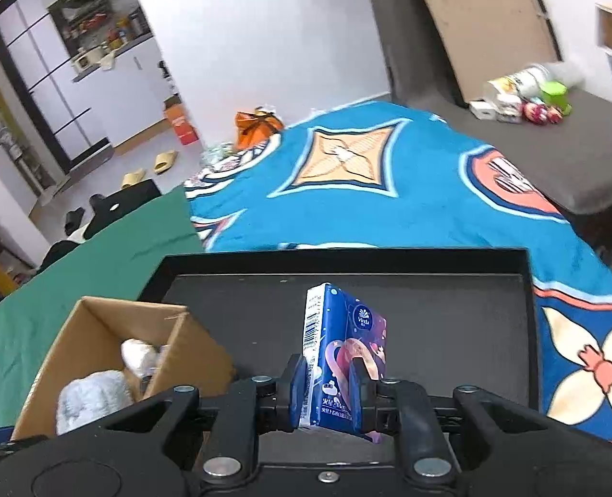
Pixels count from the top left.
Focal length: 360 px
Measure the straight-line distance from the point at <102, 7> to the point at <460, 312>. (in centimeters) 324.4 centimeters
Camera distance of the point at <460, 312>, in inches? 11.0 inches
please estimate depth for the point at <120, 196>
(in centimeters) 131.3 centimeters
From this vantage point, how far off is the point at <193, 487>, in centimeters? 4.9 centimeters
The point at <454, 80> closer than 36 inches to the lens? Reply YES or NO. YES
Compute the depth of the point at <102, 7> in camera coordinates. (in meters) 2.057 meters
